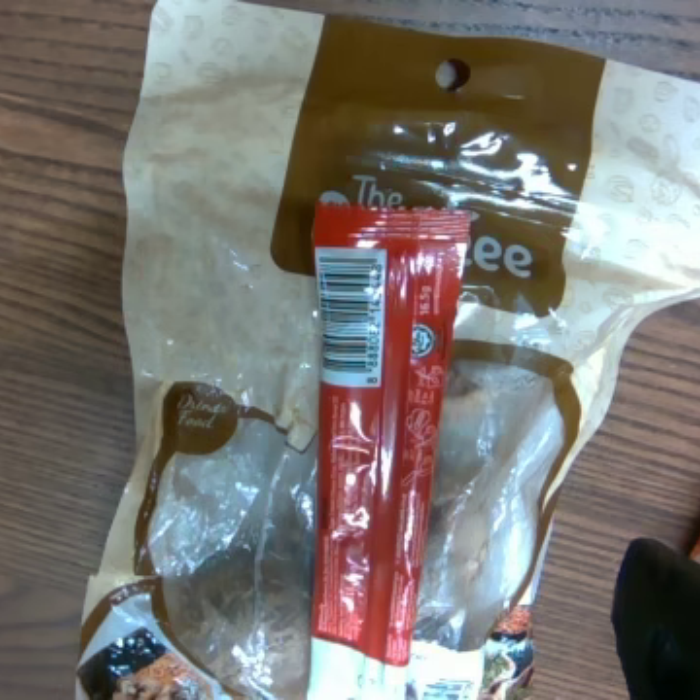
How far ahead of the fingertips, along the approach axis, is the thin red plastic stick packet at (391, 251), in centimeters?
6.4
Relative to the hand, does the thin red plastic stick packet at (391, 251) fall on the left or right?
right
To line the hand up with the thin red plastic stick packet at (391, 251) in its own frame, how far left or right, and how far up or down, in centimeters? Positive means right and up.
(2.7, 3.1)
